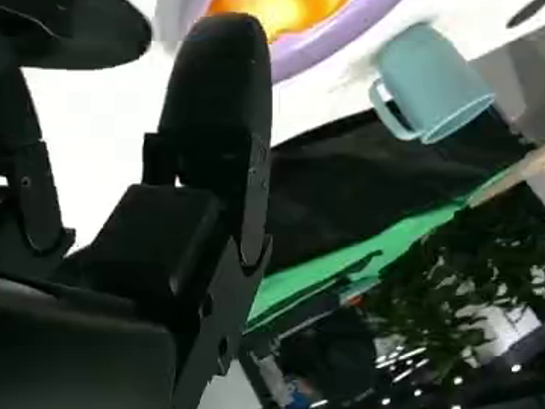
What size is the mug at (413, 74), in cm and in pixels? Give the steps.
Real size ≈ 10.9 cm
Endpoints: (389, 43), (455, 130)
Size in pixels = sqrt((455 - 389)^2 + (130 - 43)^2) = 109 px
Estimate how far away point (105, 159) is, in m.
0.466
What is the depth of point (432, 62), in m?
0.545
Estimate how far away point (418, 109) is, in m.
0.552
